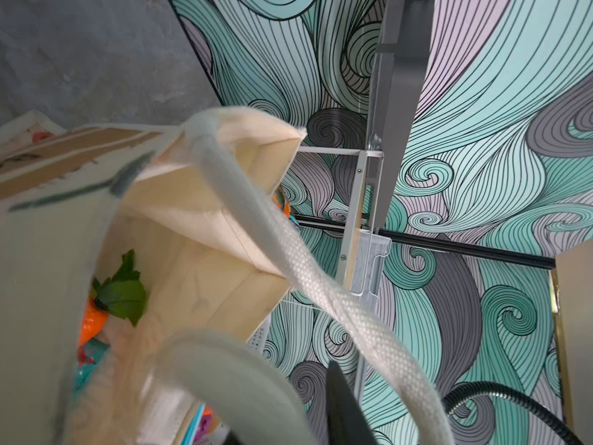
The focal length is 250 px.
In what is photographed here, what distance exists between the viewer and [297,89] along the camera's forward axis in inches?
20.92

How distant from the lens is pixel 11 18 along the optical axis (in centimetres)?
24.4

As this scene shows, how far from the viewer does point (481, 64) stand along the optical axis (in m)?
0.40

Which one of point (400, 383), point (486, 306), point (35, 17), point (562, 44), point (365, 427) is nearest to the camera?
point (365, 427)

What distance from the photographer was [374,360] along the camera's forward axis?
0.317 ft

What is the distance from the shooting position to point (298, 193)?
0.90m

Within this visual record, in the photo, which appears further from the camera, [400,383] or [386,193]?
[386,193]

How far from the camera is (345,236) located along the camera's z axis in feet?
1.11

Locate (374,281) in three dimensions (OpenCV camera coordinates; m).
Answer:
(0.271, 0.194, 0.866)

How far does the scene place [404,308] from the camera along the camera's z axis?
33.56 inches

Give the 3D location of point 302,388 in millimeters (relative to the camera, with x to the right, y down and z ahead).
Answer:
(20, 517, 816)

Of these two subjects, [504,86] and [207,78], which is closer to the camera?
[504,86]

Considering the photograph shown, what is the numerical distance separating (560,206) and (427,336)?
0.48 m

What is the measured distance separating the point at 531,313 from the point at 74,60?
120.5cm

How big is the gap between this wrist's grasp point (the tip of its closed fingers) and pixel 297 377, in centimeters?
86.1

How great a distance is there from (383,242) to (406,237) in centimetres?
10.7

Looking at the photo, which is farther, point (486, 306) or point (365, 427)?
point (486, 306)

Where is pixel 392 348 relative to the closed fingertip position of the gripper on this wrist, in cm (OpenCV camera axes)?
(3.7, -0.9, 0.0)

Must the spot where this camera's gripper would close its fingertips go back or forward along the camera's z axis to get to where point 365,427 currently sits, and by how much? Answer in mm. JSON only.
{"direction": "back", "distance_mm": 30}

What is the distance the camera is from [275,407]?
0.249ft

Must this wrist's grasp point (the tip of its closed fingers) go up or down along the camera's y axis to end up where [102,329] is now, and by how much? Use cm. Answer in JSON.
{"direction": "down", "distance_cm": 4.7}

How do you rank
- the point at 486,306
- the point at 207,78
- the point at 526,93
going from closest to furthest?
1. the point at 526,93
2. the point at 207,78
3. the point at 486,306

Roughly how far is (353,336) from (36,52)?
39.6 centimetres

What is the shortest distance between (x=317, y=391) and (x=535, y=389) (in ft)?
2.08

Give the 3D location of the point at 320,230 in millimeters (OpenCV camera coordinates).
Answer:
(99, 34, 1051)

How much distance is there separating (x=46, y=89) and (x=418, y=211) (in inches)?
32.99

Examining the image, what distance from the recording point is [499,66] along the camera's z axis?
393 mm
